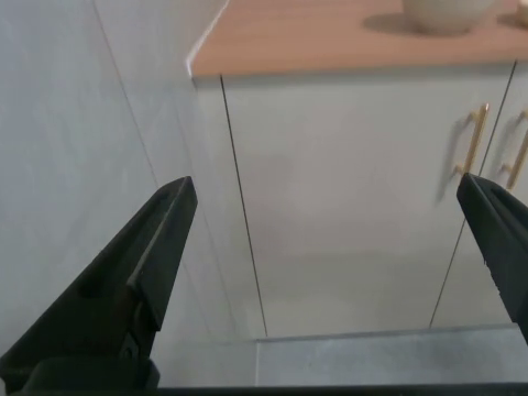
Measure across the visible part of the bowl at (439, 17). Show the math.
Real size ~ 9.4 cm
Edge pixels: (407, 17), (481, 17)
Size in the image = 481 - 407 = 74 px
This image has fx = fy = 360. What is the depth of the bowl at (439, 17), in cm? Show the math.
Distance from the camera = focal length * real size / size in the image = 360 * 9.4 / 74 = 45.7 cm
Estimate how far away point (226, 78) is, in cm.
44.8
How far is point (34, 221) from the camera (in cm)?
17.6
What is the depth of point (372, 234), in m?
0.656
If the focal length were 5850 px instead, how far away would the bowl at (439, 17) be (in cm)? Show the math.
Distance from the camera = focal length * real size / size in the image = 5850 * 9.4 / 74 = 743.1 cm
